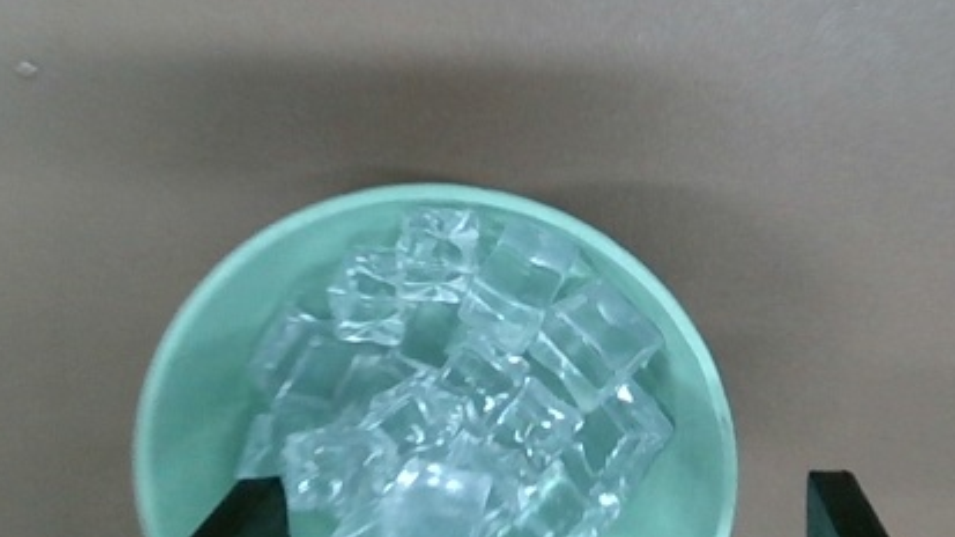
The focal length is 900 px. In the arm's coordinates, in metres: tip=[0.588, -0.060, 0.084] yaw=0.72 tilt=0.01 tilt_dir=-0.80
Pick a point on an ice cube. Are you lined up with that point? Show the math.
Ice cube: pixel (512, 292)
Spot straight below the gripper: (559, 386)
Offset right in the picture ~ -0.011 m
Offset up in the picture ~ 0.024 m
Picture right, in the arm's axes = (cos(yaw), sin(yaw)) = (cos(0.72), sin(0.72)) = (0.752, 0.659)
Picture up, in the arm's axes = (-sin(yaw), cos(yaw)) = (-0.659, 0.752)
Move = offset right * picture right + offset up * picture up = -0.011 * (0.752, 0.659) + 0.024 * (-0.659, 0.752) = (-0.024, 0.011) m
Target = tip + move = (0.588, -0.060) + (-0.024, 0.011) = (0.564, -0.049) m
Distance to move = sqrt((-0.024)**2 + 0.011**2) = 0.026 m
Lined up (within 0.02 m)? 0.026 >= 0.02, so no
